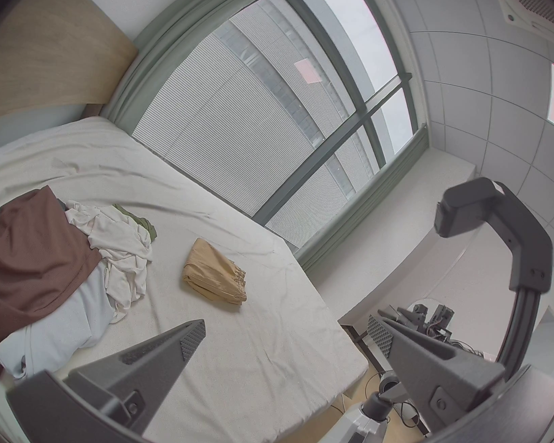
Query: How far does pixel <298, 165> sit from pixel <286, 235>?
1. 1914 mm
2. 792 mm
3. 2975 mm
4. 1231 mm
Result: 2.
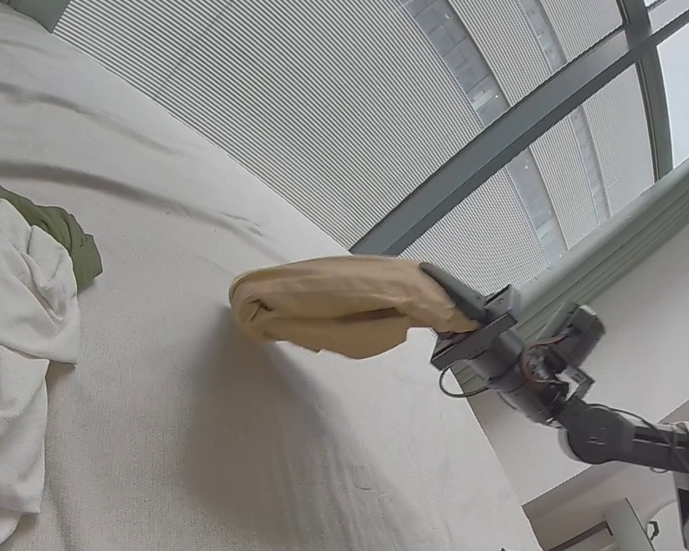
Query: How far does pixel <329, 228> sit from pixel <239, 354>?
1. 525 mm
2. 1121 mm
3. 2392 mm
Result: 2.
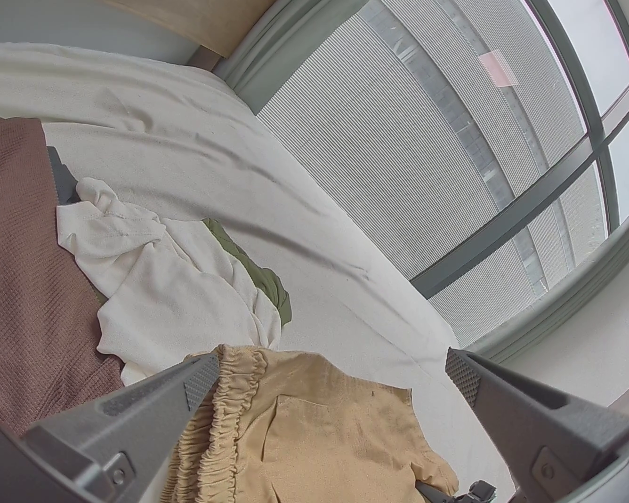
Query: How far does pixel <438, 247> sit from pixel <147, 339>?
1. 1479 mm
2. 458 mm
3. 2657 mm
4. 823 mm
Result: 1.
